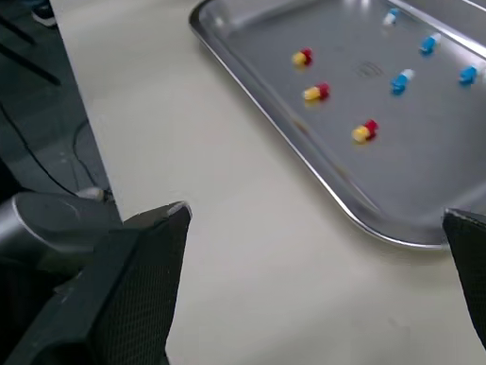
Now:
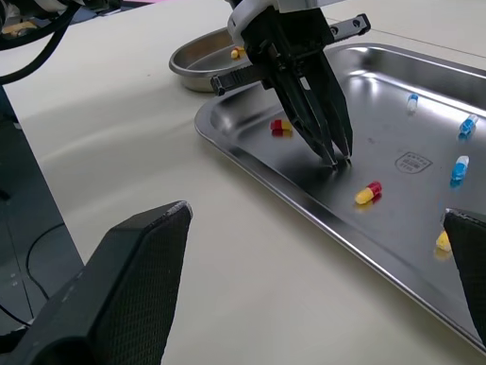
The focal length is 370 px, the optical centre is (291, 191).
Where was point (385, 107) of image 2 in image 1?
[368, 19]
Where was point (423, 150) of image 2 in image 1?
[381, 62]
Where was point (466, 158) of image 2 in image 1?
[410, 71]
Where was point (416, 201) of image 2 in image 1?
[355, 104]
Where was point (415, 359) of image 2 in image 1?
[306, 210]
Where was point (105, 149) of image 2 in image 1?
[120, 38]
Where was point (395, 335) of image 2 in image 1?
[298, 194]
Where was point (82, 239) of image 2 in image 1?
[93, 107]
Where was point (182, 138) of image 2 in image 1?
[184, 33]
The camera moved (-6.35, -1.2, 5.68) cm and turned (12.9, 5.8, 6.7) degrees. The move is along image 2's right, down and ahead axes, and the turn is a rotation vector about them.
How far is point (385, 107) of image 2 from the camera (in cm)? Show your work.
Match in image 1: (368, 19)
Lens distortion: small
Without the rotation = (368, 19) rotated by (-12.9, -5.8, -6.7) degrees = (311, 109)
Disparity in x = 311 - 385 = -74 px
Pixels from centre = 311 - 291 = 20 px
Depth = (focal length * move right - pixels from centre * move ahead) / disparity = (370 * (-6.35) - 20 * 5.68) / (-74) = (-2349.5 - 113.6) / (-74) = -2463.1 / (-74) = 33.3 cm
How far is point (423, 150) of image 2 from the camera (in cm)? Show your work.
Match in image 1: (381, 62)
Lens distortion: small
Without the rotation = (381, 62) rotated by (-12.9, -5.8, -6.7) degrees = (329, 145)
Disparity in x = 329 - 423 = -94 px
Pixels from centre = 329 - 291 = 38 px
Depth = (focal length * move right - pixels from centre * move ahead) / disparity = (370 * (-6.35) - 38 * 5.68) / (-94) = (-2349.5 - 215.84) / (-94) = -2565.34 / (-94) = 27.3 cm
